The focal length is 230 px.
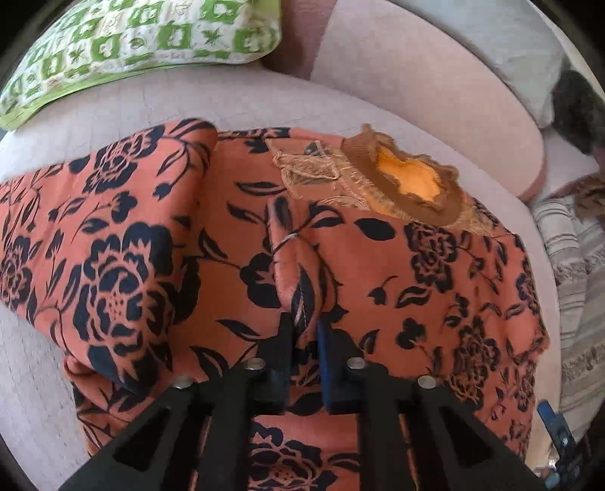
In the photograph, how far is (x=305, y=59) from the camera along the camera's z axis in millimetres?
288

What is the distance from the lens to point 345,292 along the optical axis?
13.3cm

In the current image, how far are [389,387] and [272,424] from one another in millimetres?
65

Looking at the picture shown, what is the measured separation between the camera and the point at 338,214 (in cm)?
15.2

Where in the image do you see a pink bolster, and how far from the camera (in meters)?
(423, 94), 0.309 meters

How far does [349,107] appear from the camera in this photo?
11.18 inches

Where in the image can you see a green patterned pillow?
(132,42)

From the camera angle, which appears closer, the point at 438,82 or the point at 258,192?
the point at 258,192

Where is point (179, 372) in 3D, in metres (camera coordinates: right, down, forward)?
(-0.059, 0.054, 0.091)

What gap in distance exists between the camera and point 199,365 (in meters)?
0.096

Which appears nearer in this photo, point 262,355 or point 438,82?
point 262,355

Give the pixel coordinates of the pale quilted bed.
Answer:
[124,102]

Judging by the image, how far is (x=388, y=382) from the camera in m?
0.066

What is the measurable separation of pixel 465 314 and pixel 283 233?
6.30 inches

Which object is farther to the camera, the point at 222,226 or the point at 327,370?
the point at 222,226

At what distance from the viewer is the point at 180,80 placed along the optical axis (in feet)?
0.669

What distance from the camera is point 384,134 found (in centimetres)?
21.8

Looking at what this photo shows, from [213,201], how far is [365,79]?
0.367 meters

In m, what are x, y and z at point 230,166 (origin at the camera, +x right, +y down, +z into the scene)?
(-0.051, -0.066, 0.150)

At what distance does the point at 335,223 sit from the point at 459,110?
441 millimetres
